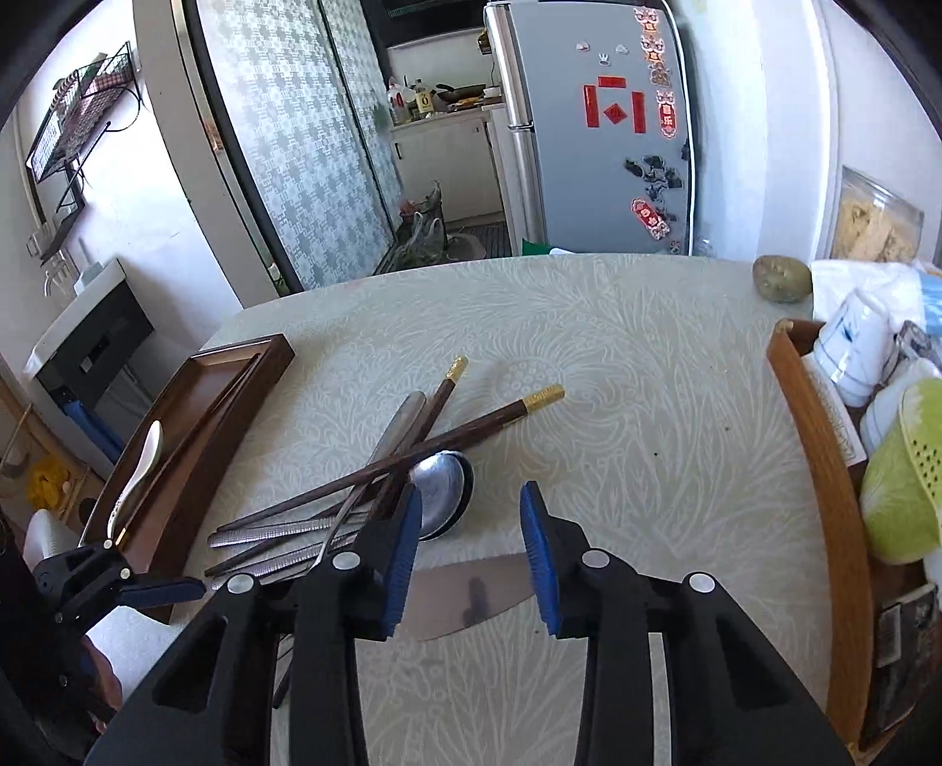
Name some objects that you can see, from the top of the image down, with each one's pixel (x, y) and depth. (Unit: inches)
- black frying pan: [448, 94], 61.2 in
- brown wooden tray: [205, 412], 10.9 in
- brown wooden chopstick: [473, 432], 7.7 in
- metal spoon: [444, 480], 6.7 in
- metal knife blade: [441, 601], 6.0 in

